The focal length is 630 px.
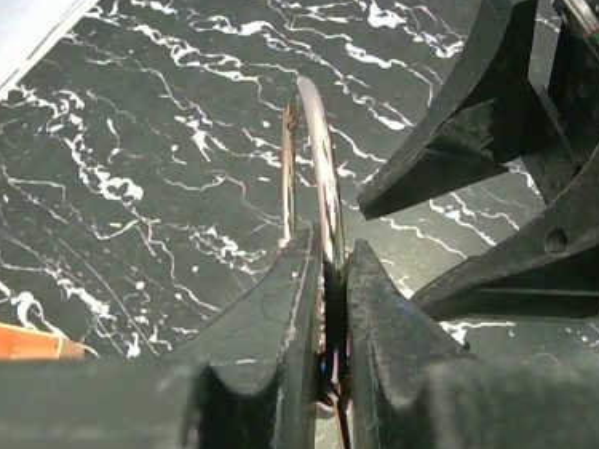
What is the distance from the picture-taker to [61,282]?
1.859 ft

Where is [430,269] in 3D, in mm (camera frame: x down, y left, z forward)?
(38, -112, 535)

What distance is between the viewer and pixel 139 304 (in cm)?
55.1

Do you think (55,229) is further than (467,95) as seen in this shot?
Yes

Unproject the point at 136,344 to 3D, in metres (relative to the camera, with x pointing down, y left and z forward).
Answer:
(0.098, 0.134, 0.538)

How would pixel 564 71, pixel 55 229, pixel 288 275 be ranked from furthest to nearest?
pixel 55 229
pixel 564 71
pixel 288 275

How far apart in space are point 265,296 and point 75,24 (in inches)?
26.24

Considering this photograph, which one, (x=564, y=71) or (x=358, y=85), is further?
(x=358, y=85)

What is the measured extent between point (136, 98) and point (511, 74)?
1.579 feet

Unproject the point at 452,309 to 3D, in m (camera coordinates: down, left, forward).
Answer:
(0.031, -0.057, 0.233)

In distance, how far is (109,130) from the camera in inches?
24.48

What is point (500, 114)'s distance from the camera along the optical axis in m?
0.24

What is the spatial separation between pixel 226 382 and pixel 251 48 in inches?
24.95

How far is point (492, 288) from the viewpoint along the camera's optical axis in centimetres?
22.2

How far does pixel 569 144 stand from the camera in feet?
0.73

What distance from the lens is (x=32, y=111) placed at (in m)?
0.64

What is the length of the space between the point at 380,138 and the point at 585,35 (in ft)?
1.31

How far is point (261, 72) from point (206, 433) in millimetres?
618

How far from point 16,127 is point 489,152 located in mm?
527

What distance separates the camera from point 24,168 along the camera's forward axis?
615mm

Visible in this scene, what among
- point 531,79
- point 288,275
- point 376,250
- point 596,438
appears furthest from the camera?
point 376,250

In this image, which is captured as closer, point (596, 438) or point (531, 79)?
point (596, 438)

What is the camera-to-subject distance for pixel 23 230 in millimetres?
590
